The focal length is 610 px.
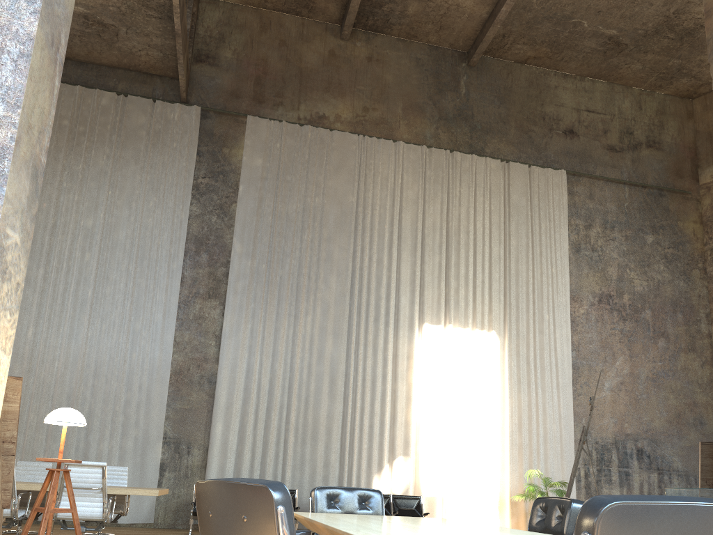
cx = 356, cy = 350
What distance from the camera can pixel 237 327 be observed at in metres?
12.3

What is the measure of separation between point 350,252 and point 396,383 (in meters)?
2.98

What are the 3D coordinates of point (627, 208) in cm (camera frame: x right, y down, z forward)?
(674, -353, 1525)

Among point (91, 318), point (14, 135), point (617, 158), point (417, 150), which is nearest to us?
point (14, 135)

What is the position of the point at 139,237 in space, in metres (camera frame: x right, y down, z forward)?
(-4.33, -2.25, 12.20)

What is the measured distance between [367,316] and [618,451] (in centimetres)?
648

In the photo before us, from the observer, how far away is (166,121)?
12.9m

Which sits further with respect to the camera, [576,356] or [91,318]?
[576,356]

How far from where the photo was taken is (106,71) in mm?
12951

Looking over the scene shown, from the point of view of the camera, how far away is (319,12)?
556 inches

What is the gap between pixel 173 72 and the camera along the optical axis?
42.8 ft

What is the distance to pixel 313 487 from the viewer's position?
11949 millimetres

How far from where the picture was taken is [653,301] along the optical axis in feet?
48.7

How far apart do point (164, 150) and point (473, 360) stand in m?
7.88

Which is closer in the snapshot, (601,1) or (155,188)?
(155,188)

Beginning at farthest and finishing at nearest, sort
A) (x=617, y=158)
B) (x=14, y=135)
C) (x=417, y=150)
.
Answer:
(x=617, y=158)
(x=417, y=150)
(x=14, y=135)

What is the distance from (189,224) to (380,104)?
535cm

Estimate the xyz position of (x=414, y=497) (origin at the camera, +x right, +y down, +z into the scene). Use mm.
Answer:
(1103, 2784, 11612)

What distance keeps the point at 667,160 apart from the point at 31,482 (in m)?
16.0

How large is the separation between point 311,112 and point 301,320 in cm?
493

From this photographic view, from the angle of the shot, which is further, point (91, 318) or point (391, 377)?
point (391, 377)

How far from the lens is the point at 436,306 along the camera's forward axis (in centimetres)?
1335

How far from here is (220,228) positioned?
12.8 m
